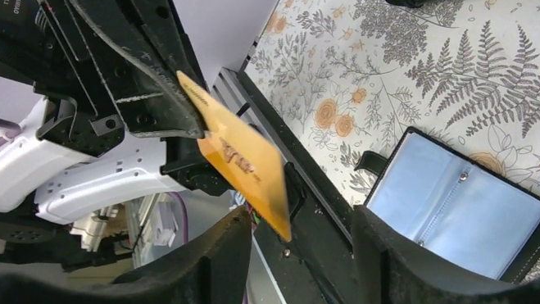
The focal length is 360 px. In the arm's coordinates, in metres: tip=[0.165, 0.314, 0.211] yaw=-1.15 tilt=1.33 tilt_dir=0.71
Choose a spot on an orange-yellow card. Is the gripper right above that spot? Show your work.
Orange-yellow card: at (235, 149)
Going straight down, the gripper lands at: (301, 211)
Error right in the image ≈ -0.016 m
Error up in the image ≈ 0.027 m
Image right, in the arm's axes = (cos(yaw), sin(yaw)) = (cos(-1.15), sin(-1.15)) = (0.408, -0.913)
Image up, in the arm's axes = (-sin(yaw), cos(yaw)) = (0.913, 0.408)
Move = error right × image right + error up × image up = -0.016 × (0.408, -0.913) + 0.027 × (0.913, 0.408) = (0.018, 0.026) m
New position = tip + move = (0.165, 0.314) + (0.018, 0.026) = (0.183, 0.340) m
Distance to move = √(0.018² + 0.026²) = 0.032 m
Lined up (within 0.02 m)? 0.032 ≥ 0.02, so no
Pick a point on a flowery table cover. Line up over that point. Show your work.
Flowery table cover: at (508, 69)
Going straight down, the gripper lands at: (301, 211)
Error right in the image ≈ 0.031 m
Error up in the image ≈ 0.141 m
Image right, in the arm's axes = (cos(yaw), sin(yaw)) = (cos(-1.15), sin(-1.15)) = (0.408, -0.913)
Image up, in the arm's axes = (-sin(yaw), cos(yaw)) = (0.913, 0.408)
Move = error right × image right + error up × image up = 0.031 × (0.408, -0.913) + 0.141 × (0.913, 0.408) = (0.141, 0.029) m
New position = tip + move = (0.165, 0.314) + (0.141, 0.029) = (0.306, 0.343) m
Distance to move = √(0.141² + 0.029²) = 0.144 m
Lined up before the move (within 0.02 m)? 0.144 ≥ 0.02, so no
